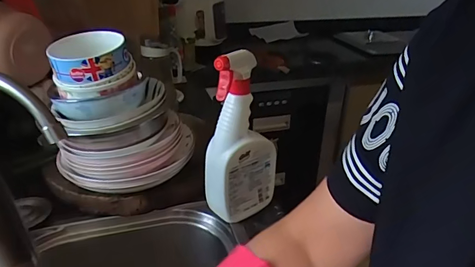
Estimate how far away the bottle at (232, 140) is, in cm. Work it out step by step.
Opposite edges: (241, 49), (240, 221)
Actual span ≈ 26.5 cm
Apparent span = √((241 - 240)² + (221 - 49)²) = 172 px
Focal length ≈ 390 px
Distance = focal length × actual span / apparent span = 390 × 26.5 / 172 = 60.1 cm
